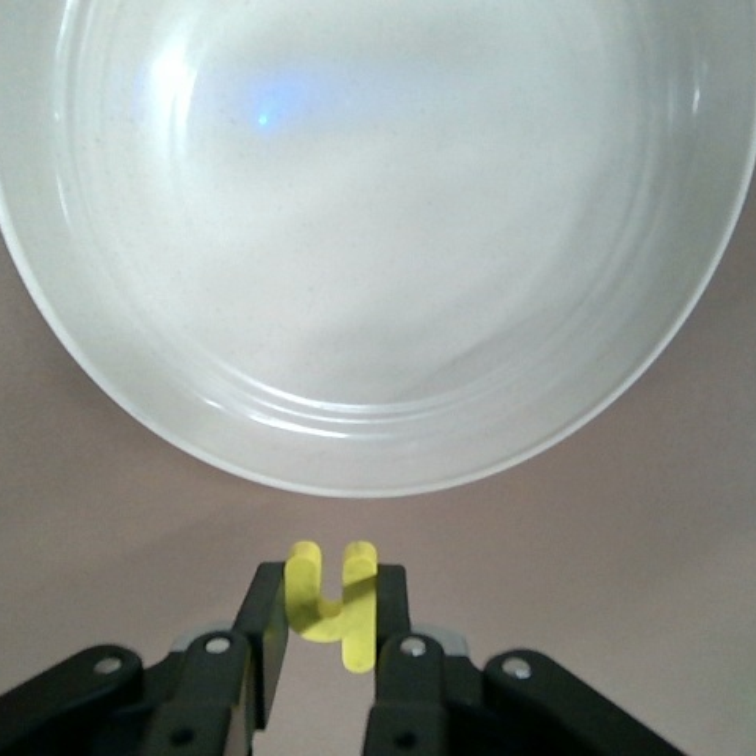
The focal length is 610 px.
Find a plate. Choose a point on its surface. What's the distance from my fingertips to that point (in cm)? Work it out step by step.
Where the fingertips would meet: pixel (333, 602), depth ≈ 16.4 cm
Plate: pixel (364, 244), depth ≈ 18.2 cm
Forward = object depth - fingertip depth = 18.2 - 16.4 = 1.8 cm
Right of the fingertips ≈ 0.8 cm
Down from the fingertips ≈ -10.0 cm
Total distance = √(forward² + right² + down²) = √(1.8² + 0.8² + (-10.0)²) = 10.2 cm
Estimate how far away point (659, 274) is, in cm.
18.9
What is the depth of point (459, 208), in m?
0.182
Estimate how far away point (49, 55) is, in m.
0.139
